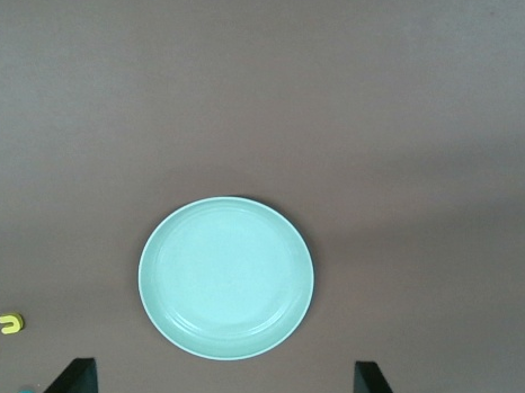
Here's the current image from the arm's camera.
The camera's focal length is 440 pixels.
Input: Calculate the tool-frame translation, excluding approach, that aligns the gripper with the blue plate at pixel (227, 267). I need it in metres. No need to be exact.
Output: 0.02 m to the left, 0.04 m down.
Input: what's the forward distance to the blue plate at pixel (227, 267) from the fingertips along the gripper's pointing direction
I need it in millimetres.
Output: 345 mm.
